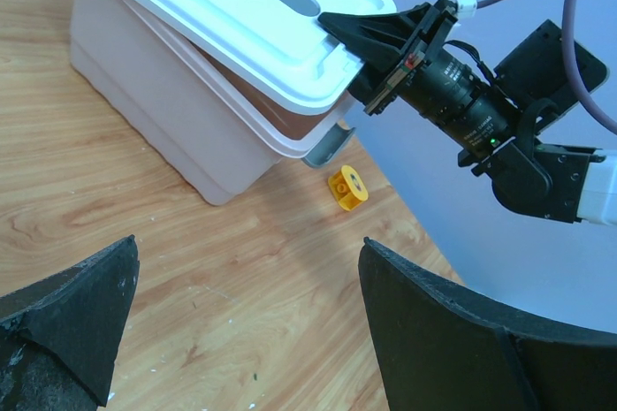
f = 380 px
Q: Does the lid at pixel x=252, y=24 sit within 5cm of the gripper's aim axis? Reply YES or NO.
A: YES
Q: In the frame, are the jaws right or left of the bin at pixel x=216, y=64?
A: right
